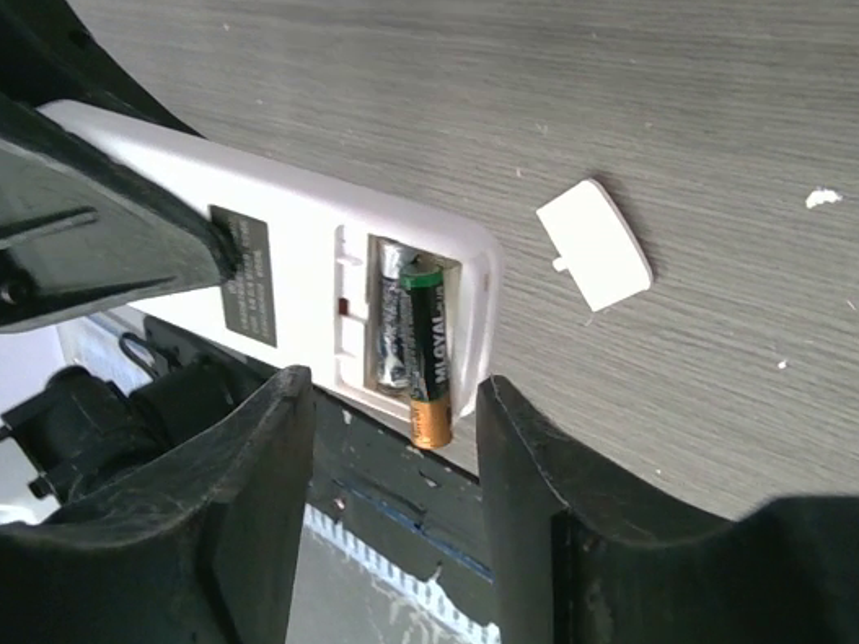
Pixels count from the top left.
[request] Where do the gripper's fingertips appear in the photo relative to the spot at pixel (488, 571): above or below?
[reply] above
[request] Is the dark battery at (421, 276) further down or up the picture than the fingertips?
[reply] up
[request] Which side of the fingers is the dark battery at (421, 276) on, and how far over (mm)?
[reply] right: 6 mm
